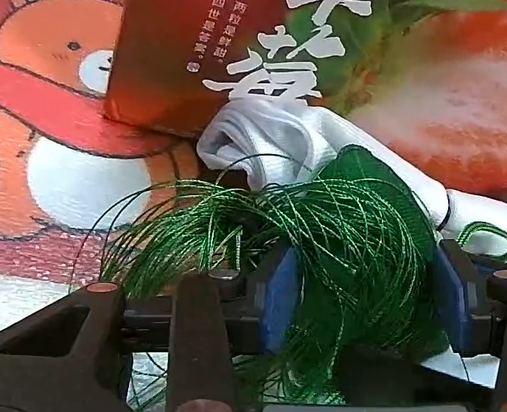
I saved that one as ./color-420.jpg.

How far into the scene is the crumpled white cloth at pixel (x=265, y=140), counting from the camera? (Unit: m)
It's about 0.185 m away.
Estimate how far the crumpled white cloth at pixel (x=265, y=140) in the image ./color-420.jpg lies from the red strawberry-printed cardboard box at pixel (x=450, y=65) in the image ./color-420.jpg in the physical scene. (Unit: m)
Somewhere around 0.071 m.
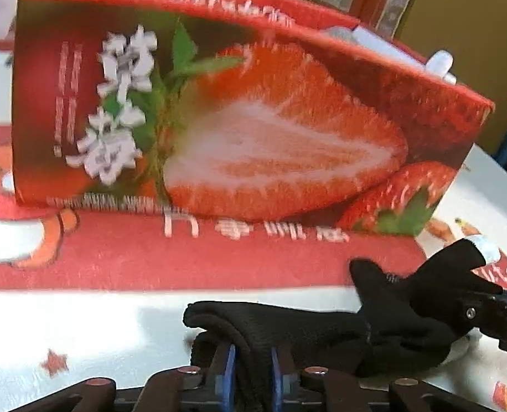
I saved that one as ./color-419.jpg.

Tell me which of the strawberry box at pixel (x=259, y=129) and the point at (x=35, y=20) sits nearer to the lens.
The point at (x=35, y=20) is closer to the camera.
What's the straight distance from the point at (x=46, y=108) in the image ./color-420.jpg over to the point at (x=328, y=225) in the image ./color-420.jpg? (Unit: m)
I get 0.122 m.
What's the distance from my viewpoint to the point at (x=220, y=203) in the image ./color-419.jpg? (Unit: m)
The point at (x=220, y=203) in the image ./color-419.jpg sits about 0.259 m away.
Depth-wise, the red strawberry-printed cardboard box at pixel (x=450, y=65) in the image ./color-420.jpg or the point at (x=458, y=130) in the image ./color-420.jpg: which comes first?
The red strawberry-printed cardboard box at pixel (x=450, y=65) in the image ./color-420.jpg, it seems.
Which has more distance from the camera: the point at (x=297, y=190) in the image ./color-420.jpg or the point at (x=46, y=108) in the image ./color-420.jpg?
the point at (x=46, y=108) in the image ./color-420.jpg
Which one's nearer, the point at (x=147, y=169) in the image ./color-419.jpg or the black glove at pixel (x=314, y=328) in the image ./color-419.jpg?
The black glove at pixel (x=314, y=328) in the image ./color-419.jpg is closest.
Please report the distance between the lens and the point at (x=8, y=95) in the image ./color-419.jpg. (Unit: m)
Depth: 0.336 m.
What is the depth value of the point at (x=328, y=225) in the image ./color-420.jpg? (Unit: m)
Looks like 0.155 m.
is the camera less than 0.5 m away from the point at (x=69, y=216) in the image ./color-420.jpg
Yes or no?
Yes
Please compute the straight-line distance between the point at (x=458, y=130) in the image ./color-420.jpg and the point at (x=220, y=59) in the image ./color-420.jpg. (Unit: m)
~0.102 m
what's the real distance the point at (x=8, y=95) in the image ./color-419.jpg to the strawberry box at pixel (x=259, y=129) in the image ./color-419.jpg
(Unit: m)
Approximately 0.265 m.
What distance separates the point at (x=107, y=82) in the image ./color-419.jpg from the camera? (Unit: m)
Roughly 0.194 m.
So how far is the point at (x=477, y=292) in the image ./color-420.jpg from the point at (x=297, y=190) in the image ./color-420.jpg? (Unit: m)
They're about 0.069 m apart.
